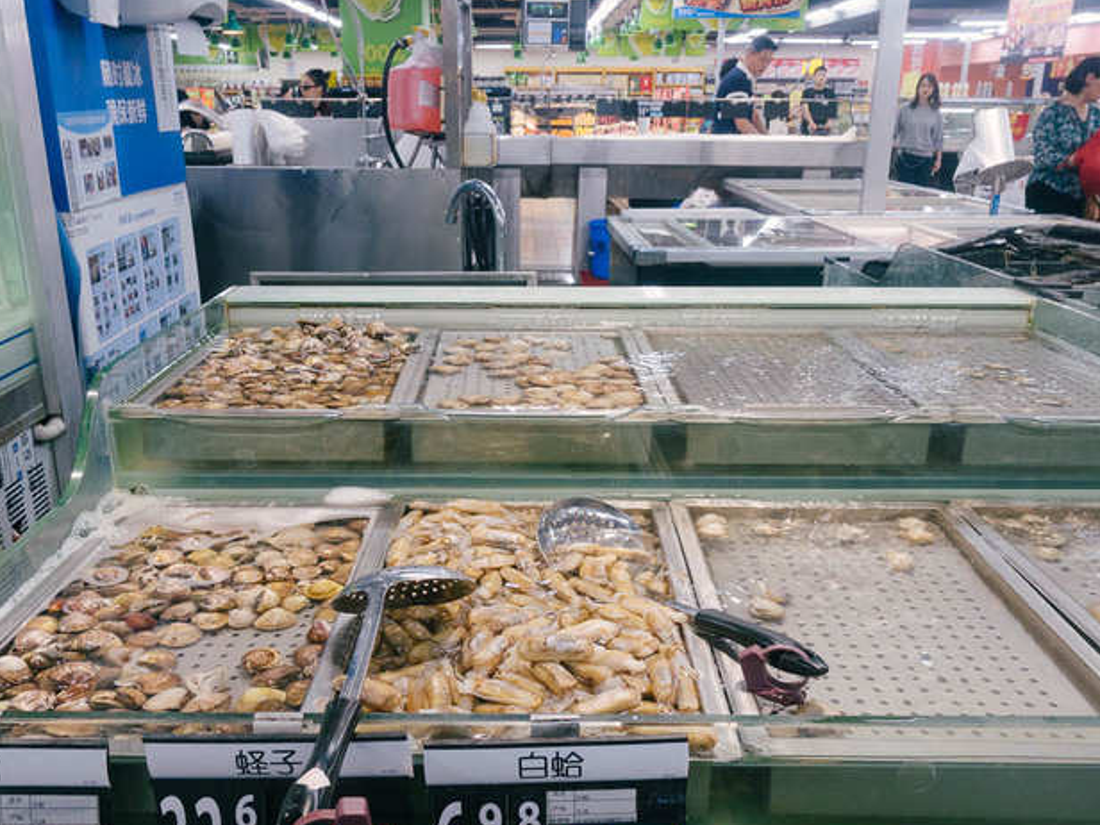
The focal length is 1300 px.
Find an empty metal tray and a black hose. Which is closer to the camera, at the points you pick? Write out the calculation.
Empty metal tray: pixel (902, 634), depth ~ 154.8 cm
Black hose: pixel (386, 97), depth ~ 473.9 cm
Compare the depths: 154.8 < 473.9
Answer: empty metal tray
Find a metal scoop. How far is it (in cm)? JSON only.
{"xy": [341, 727], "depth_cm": 115.8}
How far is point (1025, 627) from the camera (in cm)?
155.6
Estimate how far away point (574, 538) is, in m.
1.74
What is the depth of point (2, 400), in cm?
259.0
